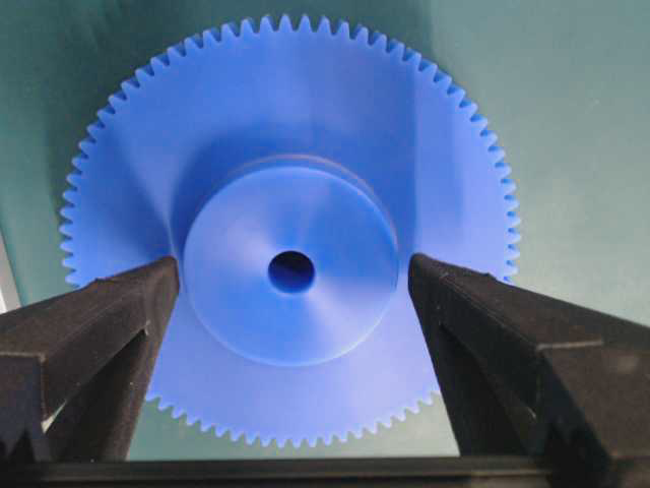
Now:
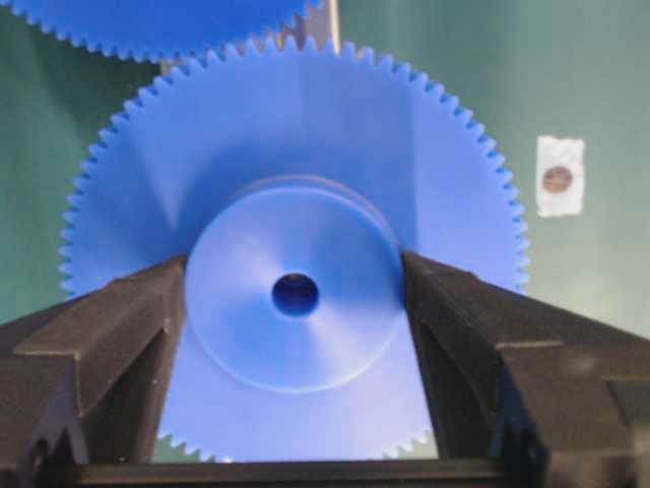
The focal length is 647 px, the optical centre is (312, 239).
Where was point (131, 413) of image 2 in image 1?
on the gripper
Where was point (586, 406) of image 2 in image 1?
on the gripper
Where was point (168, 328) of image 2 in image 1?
moved
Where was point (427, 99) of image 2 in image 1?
moved
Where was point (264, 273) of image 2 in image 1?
moved
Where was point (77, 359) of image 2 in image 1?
on the gripper
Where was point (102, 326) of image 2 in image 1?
on the gripper
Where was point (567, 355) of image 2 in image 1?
on the gripper
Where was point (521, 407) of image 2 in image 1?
on the gripper
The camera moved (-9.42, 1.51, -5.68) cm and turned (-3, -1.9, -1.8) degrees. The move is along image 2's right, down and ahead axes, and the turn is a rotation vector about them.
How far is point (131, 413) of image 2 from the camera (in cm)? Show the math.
Same point in image 1: it moves with the camera, so can't triangulate
Depth by eye ~ 13.1 cm
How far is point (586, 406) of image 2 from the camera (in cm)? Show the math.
Same point in image 1: it moves with the camera, so can't triangulate
Depth by eye ~ 8.3 cm
